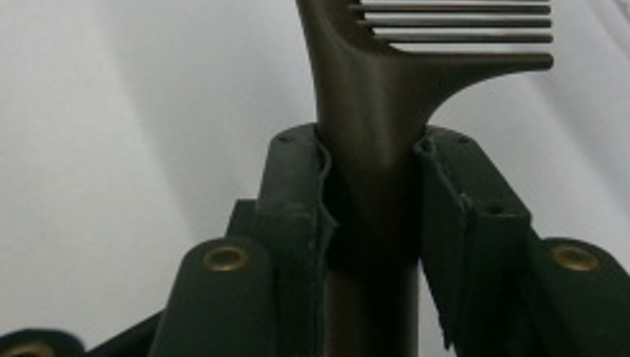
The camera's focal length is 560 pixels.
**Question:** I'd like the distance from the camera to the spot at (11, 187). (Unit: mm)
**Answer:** 180 millimetres

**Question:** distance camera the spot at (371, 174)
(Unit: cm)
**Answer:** 8.1 centimetres

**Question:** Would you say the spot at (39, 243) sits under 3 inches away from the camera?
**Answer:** no

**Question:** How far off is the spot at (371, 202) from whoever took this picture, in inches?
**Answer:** 3.2 inches

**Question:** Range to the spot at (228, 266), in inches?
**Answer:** 2.5 inches

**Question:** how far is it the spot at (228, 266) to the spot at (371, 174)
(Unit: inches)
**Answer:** 1.1 inches

